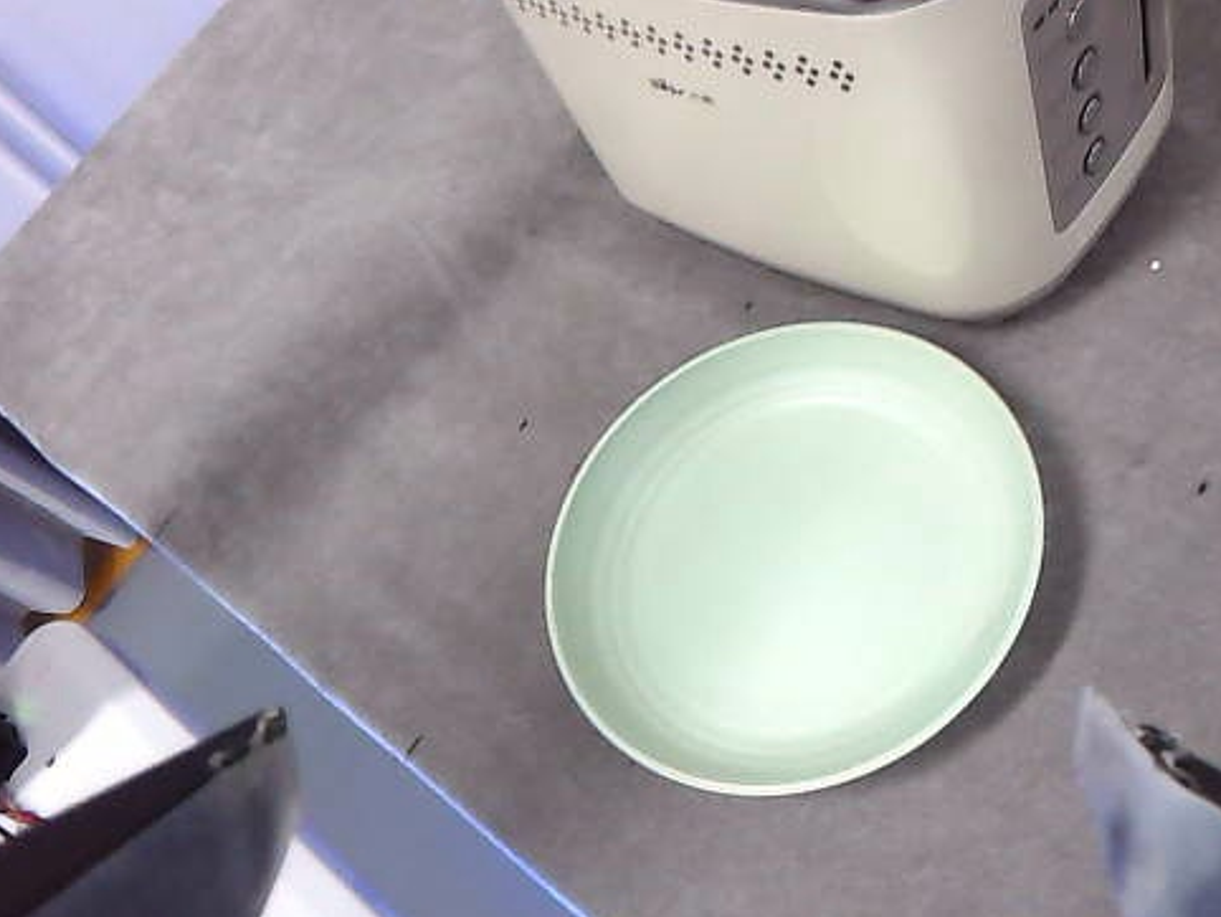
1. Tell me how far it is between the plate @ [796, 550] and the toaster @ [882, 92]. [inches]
6.9 in
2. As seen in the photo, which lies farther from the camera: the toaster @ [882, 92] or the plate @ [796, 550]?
the plate
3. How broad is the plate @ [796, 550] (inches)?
7.7 in
